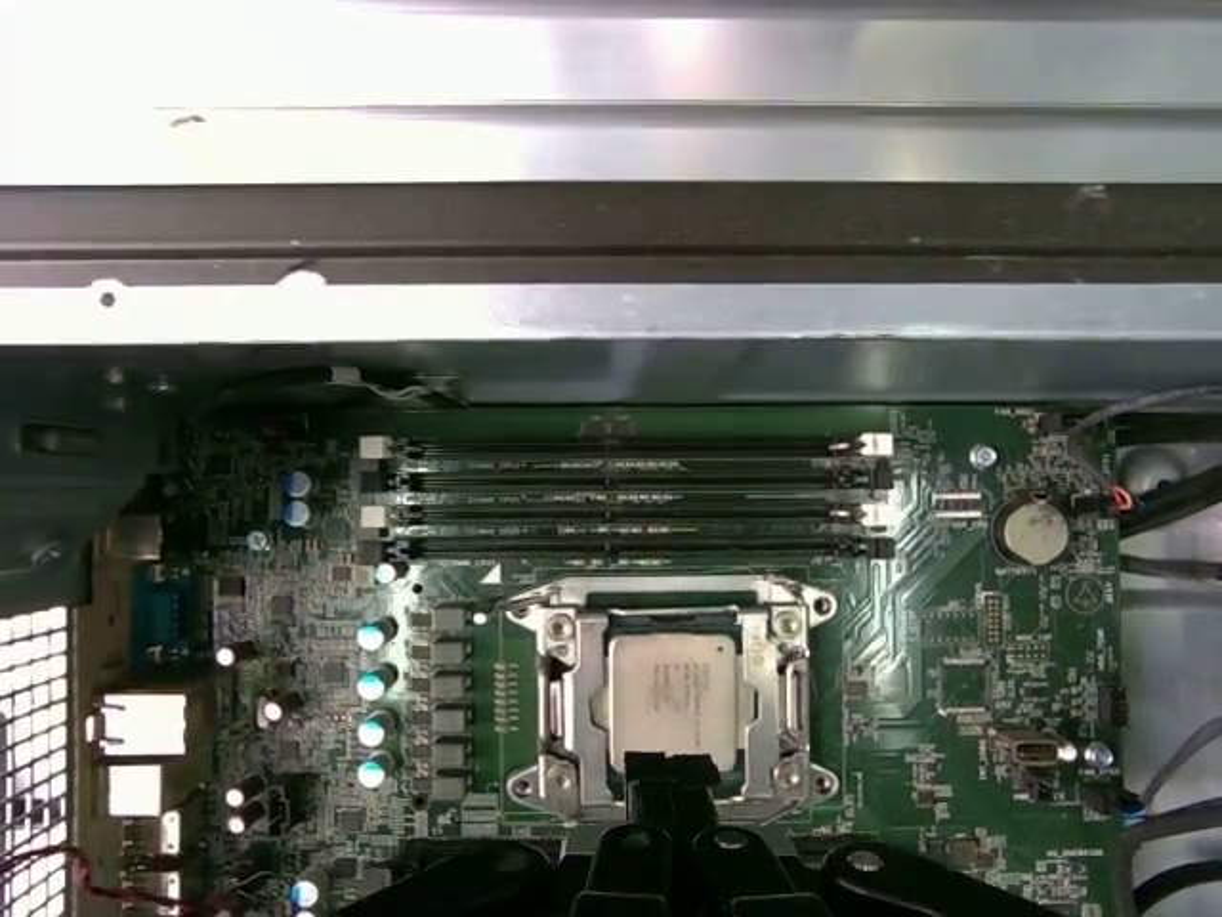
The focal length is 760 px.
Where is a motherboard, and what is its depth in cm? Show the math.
Pixel: (464, 606)
Opposite edges: (147, 659), (1117, 661)
Size in pixels = sqrt((1117 - 147)**2 + (661 - 659)**2) = 970 px
Real size ~ 30.3 cm
Distance from the camera = focal length * real size / size in pixels = 760 * 30.3 / 970 = 23.7 cm
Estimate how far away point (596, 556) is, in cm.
23.6
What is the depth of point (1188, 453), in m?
0.26
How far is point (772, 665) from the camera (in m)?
0.23
